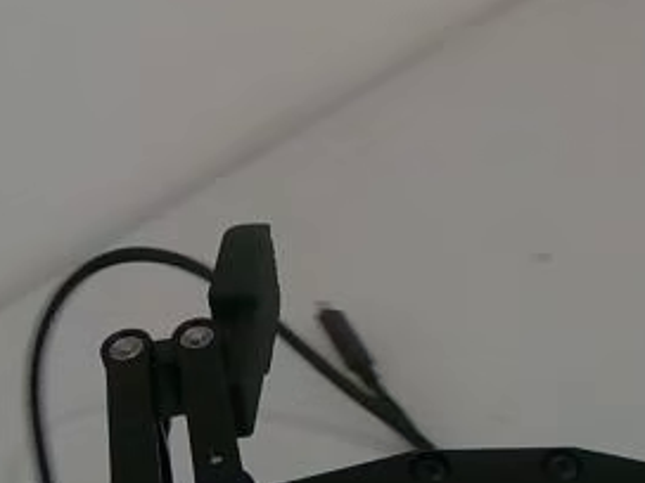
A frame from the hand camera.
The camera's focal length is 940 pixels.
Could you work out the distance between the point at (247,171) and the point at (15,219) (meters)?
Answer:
About 0.116 meters, straight-line.
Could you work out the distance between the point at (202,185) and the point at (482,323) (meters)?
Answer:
About 0.181 meters, straight-line.
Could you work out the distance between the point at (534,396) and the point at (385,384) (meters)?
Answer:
About 0.060 meters, straight-line.
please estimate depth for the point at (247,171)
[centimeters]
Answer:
Approximately 49.9 centimeters.
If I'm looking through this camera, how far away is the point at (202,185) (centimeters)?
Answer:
The camera is 49.9 centimeters from the point at (202,185).
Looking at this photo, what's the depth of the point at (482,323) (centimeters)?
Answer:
38.7 centimeters from the camera.
